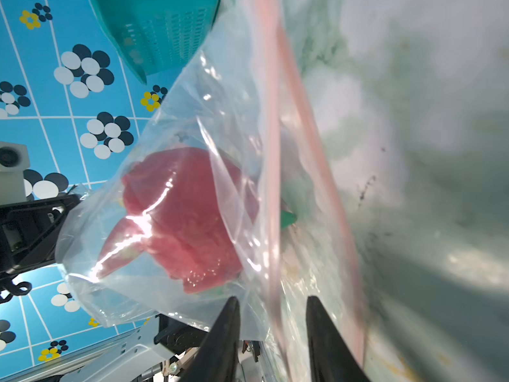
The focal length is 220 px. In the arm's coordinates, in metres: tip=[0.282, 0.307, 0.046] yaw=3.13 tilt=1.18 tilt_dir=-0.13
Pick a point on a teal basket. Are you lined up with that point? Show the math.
Teal basket: at (157, 30)
Going straight down, the gripper lands at: (336, 283)
Gap right in the picture ≈ -0.224 m
Gap up in the picture ≈ 0.143 m
Picture right, in the arm's axes = (cos(yaw), sin(yaw)) = (cos(3.13), sin(3.13)) = (-1.000, 0.012)
Picture up, in the arm's axes = (-sin(yaw), cos(yaw)) = (-0.012, -1.000)
Move = gap right * picture right + gap up * picture up = -0.224 * (-1.000, 0.012) + 0.143 * (-0.012, -1.000) = (0.222, -0.146) m
Target = tip + move = (0.282, 0.307) + (0.222, -0.146) = (0.504, 0.161) m
Length of the move = sqrt(0.222^2 + (-0.146)^2) = 0.266 m
Lined up (within 0.02 m)? 0.266 >= 0.02, so no
